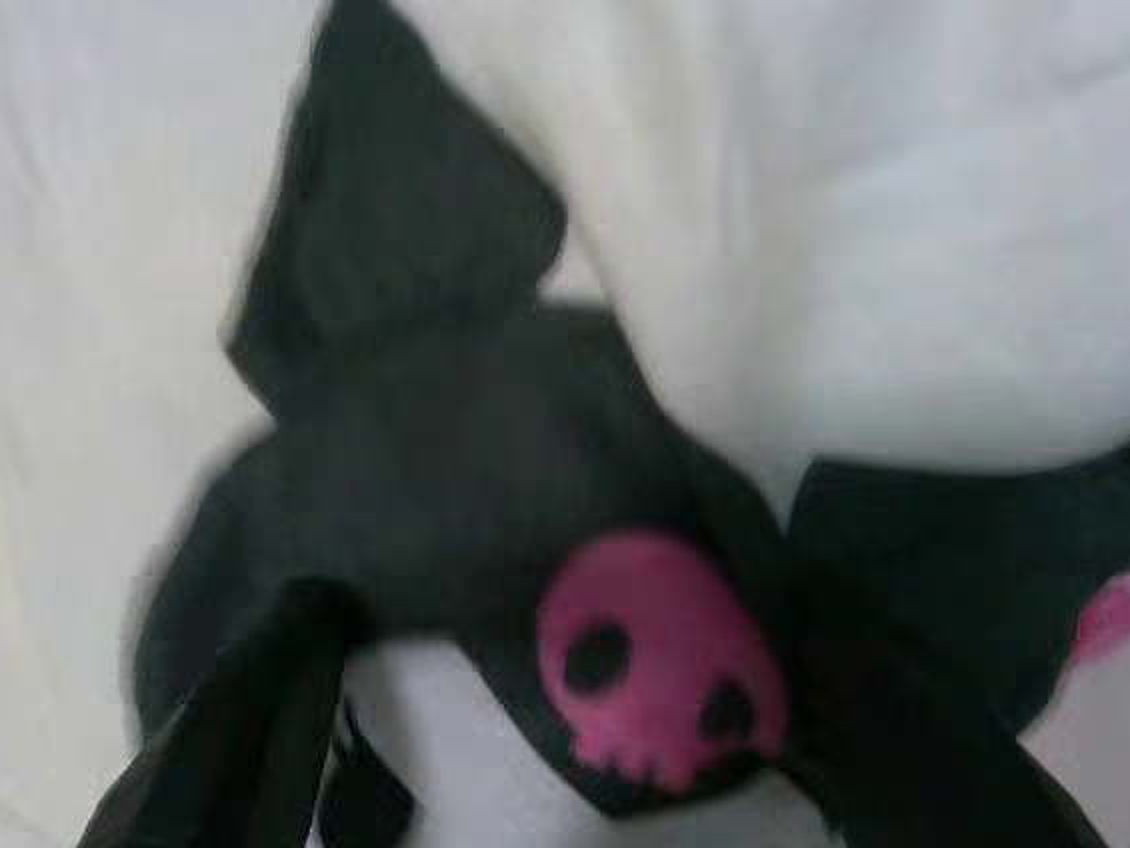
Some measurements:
The pink skull is how far from the camera in m? No need to be exact. Answer: 0.09 m
